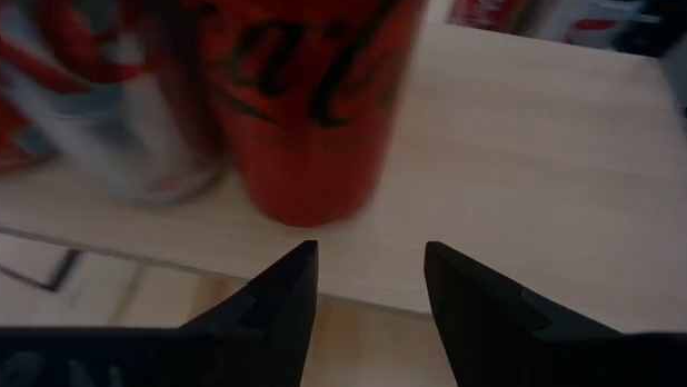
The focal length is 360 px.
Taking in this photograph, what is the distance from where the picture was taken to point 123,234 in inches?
6.10

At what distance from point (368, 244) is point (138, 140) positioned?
0.323 ft

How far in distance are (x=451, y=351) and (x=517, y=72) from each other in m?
0.200

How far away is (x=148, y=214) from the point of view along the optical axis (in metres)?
0.160

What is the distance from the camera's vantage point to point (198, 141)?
14.1 centimetres

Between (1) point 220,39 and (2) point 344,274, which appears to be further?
(2) point 344,274

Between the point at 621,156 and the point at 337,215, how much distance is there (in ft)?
0.539

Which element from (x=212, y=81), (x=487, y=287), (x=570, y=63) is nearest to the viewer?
(x=487, y=287)

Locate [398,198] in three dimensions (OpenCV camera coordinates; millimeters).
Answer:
(26, 2, 174)

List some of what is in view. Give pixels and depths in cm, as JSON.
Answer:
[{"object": "red can", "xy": [306, 99], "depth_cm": 9.0}]

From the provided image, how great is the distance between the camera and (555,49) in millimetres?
242

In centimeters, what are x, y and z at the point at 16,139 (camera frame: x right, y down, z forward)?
(-13.5, -2.2, 14.7)

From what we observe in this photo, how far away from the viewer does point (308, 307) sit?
0.089 m

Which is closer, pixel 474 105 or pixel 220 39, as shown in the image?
pixel 220 39

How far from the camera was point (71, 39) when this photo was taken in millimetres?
89

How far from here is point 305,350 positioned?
0.087m

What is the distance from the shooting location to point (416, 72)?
222mm

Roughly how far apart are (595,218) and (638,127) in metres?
0.079
